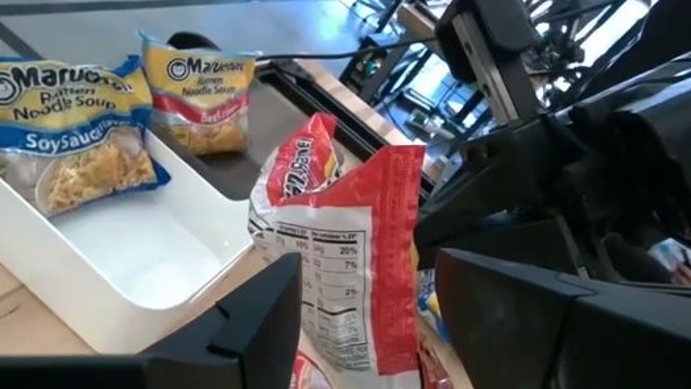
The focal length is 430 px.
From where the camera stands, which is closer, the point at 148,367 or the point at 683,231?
the point at 148,367

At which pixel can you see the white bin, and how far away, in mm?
(128, 265), 316 mm

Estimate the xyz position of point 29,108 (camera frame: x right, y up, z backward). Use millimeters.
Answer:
(-205, 56, -266)

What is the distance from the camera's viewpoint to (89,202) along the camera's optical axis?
1.041ft

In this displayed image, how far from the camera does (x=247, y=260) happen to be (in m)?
0.389

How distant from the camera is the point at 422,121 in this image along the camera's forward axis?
2.824 metres

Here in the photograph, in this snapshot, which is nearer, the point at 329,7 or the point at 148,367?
the point at 148,367

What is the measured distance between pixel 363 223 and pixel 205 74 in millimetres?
332

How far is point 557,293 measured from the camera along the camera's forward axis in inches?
2.50

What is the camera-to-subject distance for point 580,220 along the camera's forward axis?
165 mm

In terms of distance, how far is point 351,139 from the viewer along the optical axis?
0.645 metres

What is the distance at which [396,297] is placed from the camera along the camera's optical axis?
12.8 cm

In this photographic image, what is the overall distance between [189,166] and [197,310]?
0.382 ft

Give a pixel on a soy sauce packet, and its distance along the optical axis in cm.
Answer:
(49, 119), 27.7 cm

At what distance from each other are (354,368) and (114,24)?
7.436ft

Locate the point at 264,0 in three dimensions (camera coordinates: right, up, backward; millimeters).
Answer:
(-630, 1497, -3270)

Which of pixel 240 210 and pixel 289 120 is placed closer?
pixel 240 210

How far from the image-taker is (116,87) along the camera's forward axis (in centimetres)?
29.9

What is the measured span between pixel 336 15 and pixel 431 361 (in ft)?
13.592
